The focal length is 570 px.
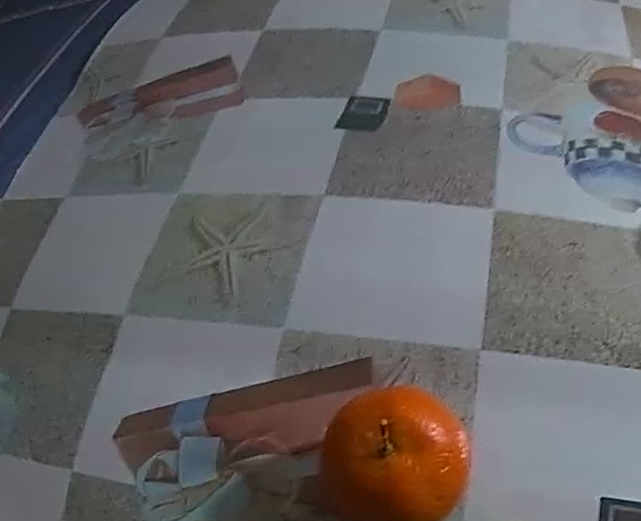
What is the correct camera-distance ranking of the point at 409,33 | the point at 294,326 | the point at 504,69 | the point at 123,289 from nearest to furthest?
1. the point at 294,326
2. the point at 123,289
3. the point at 504,69
4. the point at 409,33

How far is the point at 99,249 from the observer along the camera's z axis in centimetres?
24.0

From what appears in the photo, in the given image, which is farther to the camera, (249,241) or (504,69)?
(504,69)

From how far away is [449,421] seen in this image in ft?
0.47

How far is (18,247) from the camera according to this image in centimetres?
25.5

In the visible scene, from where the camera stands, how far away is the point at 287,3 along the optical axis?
332mm

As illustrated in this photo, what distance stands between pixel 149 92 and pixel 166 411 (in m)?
0.19

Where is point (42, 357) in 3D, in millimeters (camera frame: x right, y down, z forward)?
(-115, 33, 213)

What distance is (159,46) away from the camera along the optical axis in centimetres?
32.9

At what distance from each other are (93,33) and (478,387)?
1.208 ft

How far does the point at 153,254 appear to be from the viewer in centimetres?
23.1

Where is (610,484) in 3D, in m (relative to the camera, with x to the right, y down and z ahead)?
(0.086, 0.065, 0.145)

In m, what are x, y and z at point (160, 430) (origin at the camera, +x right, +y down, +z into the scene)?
(-0.056, 0.055, 0.184)

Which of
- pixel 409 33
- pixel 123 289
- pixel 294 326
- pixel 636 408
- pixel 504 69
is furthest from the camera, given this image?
pixel 409 33

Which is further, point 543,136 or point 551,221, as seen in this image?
point 543,136

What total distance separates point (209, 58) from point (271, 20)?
0.04 metres

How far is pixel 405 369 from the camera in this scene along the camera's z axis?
18.1 centimetres

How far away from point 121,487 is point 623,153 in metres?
0.24

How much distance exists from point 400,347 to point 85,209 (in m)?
0.17

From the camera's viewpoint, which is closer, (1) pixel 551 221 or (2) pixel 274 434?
(2) pixel 274 434

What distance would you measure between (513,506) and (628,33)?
0.27 meters

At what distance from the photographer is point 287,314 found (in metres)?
0.20

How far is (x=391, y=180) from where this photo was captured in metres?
0.23
